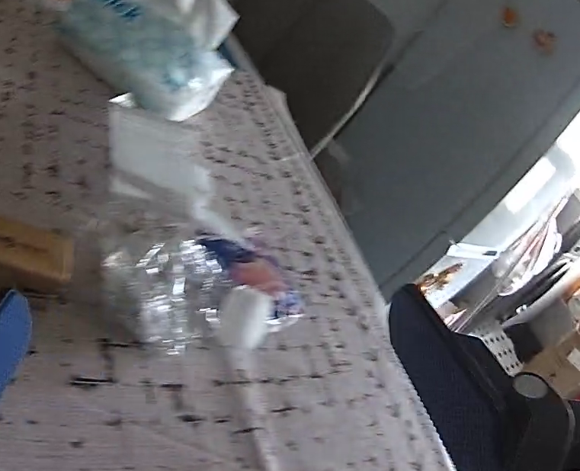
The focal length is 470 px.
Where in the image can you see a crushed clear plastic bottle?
(165, 284)

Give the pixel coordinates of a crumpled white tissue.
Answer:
[158, 158]

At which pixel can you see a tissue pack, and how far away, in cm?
[146, 33], 34.4 cm

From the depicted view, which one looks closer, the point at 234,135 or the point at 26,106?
the point at 26,106

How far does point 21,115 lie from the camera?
26.7 centimetres

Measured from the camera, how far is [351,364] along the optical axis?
13.00 inches

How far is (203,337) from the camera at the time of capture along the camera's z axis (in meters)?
0.257

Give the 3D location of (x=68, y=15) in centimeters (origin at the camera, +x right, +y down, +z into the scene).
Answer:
(-18.3, -18.3, 33.0)

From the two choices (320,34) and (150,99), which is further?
(320,34)

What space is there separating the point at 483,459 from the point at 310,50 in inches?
35.05

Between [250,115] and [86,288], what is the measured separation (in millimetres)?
323

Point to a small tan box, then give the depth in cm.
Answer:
(17, 250), 17.3 cm

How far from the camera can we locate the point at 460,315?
182.4 cm

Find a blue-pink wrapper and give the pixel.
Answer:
(261, 277)

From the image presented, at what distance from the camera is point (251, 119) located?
496mm

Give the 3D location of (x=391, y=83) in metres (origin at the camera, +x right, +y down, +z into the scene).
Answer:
(0.313, -0.439, 1.327)

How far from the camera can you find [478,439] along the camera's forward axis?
79mm

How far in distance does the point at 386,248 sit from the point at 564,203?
86.3 cm

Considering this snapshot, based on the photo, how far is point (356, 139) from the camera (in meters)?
1.408

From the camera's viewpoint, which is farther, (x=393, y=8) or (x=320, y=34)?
(x=393, y=8)

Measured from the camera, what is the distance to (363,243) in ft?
4.470

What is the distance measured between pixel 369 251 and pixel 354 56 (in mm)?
650
